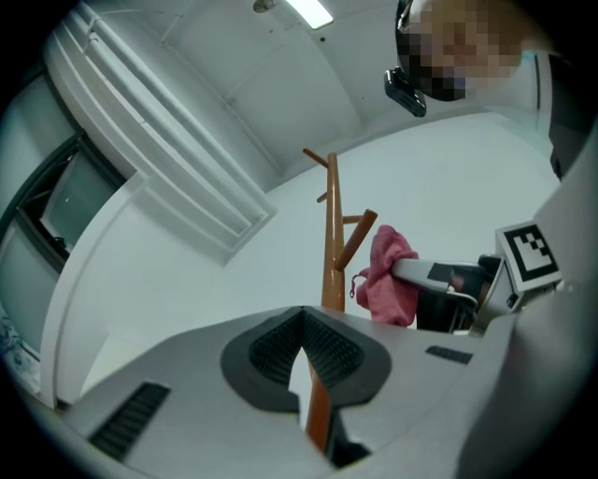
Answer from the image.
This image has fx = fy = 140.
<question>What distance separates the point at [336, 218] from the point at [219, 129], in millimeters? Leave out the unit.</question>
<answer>1733</answer>
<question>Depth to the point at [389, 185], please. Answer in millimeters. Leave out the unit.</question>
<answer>609</answer>
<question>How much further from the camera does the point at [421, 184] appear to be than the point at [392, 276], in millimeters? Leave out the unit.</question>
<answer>341</answer>
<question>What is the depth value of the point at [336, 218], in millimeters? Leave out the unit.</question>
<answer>208</answer>
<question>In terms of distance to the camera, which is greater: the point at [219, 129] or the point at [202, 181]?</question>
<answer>point at [219, 129]</answer>
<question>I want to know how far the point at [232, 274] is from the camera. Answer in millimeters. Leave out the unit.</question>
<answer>957</answer>
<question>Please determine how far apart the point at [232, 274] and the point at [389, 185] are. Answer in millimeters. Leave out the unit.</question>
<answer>1132</answer>
